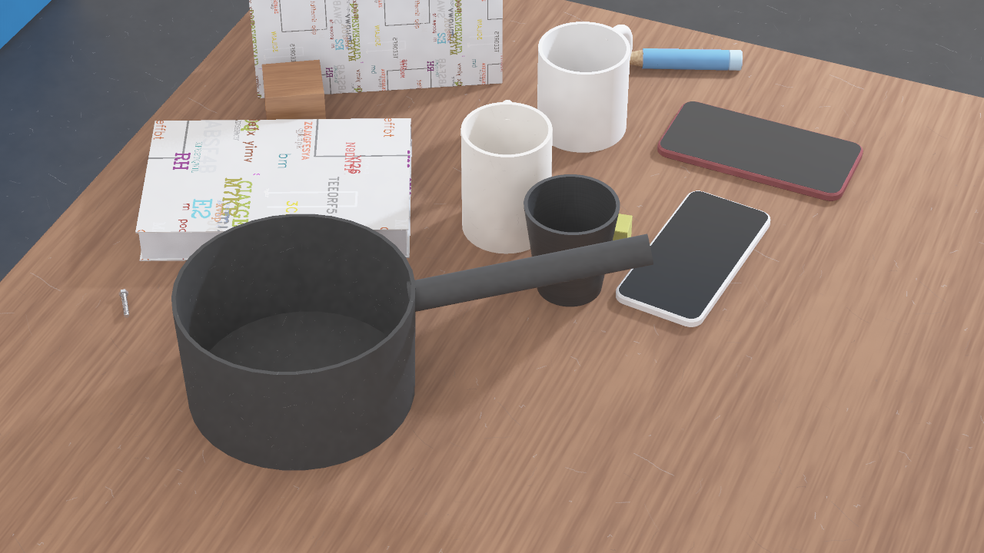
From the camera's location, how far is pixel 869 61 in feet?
10.210

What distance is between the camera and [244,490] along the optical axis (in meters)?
1.432

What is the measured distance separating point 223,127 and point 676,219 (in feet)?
1.240

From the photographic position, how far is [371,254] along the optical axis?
150.7cm

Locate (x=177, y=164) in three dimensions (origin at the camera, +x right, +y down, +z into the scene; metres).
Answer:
(-0.252, -0.090, 1.660)

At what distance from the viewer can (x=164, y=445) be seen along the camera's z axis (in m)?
1.465

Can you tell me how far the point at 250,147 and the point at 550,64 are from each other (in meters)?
0.252

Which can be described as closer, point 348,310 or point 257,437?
point 257,437

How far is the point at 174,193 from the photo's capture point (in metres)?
1.632

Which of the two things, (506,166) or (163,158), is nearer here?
(506,166)

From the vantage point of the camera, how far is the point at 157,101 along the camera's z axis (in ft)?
9.958

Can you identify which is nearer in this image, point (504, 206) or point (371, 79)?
point (504, 206)

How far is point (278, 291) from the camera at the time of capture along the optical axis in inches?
61.00

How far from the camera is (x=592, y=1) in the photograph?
323.4 cm

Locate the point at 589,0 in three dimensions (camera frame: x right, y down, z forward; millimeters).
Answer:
(152, -432, 3237)

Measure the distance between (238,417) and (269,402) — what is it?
0.032 metres

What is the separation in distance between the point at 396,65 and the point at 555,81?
0.525ft
